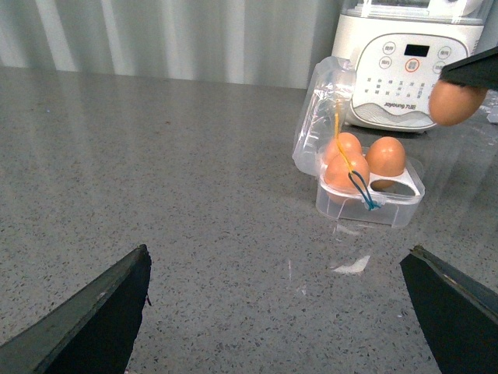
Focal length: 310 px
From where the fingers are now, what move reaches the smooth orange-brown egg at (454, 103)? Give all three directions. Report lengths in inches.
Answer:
right by 6.1, up by 0.3 and forward by 6.7
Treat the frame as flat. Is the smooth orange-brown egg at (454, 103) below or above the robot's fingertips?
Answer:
above
